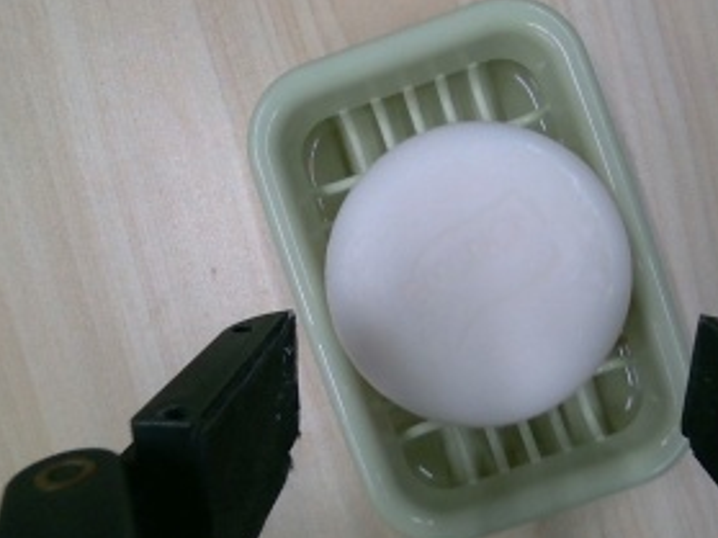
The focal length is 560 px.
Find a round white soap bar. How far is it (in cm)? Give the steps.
Location: (479, 271)
Endpoints: (325, 274), (631, 274)
Apparent size = 631 - 325 = 306 px
Real size ≈ 6.2 cm
Distance from the camera = focal length · real size / apparent size = 560 · 6.2 / 306 = 11.3 cm
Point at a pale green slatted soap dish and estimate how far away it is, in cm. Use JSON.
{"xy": [279, 137], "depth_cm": 13.3}
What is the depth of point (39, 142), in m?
0.17
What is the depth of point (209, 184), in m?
0.17
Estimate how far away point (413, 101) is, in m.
0.14
